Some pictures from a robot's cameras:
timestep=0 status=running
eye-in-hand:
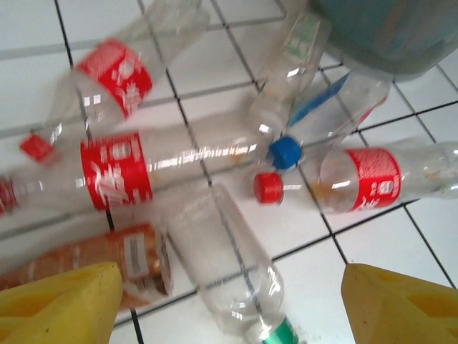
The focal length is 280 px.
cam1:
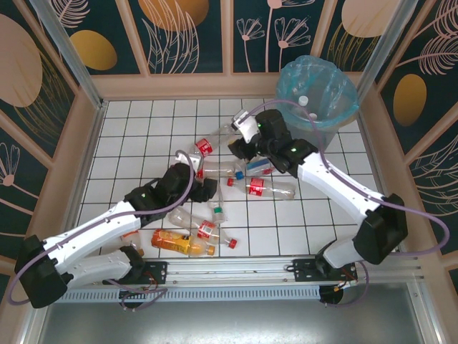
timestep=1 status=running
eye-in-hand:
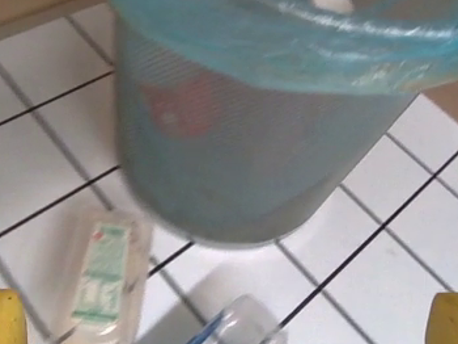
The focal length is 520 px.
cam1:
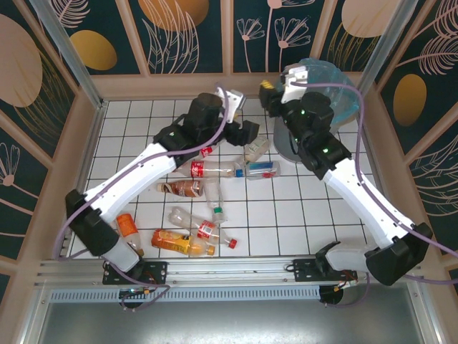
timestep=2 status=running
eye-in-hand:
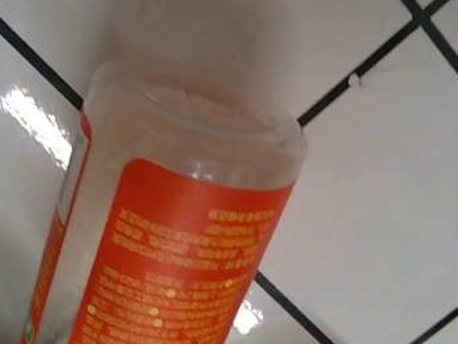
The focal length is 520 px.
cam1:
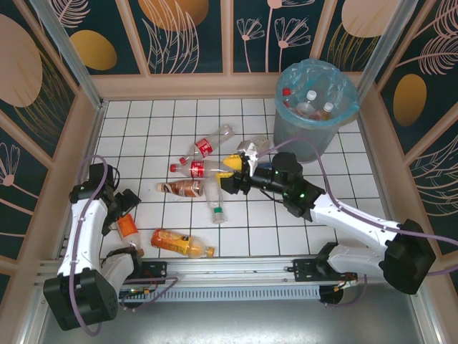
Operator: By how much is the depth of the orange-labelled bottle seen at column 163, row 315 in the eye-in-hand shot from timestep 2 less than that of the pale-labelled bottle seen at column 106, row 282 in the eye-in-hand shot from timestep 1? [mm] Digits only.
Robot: 235
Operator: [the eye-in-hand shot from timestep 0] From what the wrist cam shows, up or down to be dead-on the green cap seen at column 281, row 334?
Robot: down
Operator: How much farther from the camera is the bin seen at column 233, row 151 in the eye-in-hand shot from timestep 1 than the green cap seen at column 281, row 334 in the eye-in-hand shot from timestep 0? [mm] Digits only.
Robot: 122
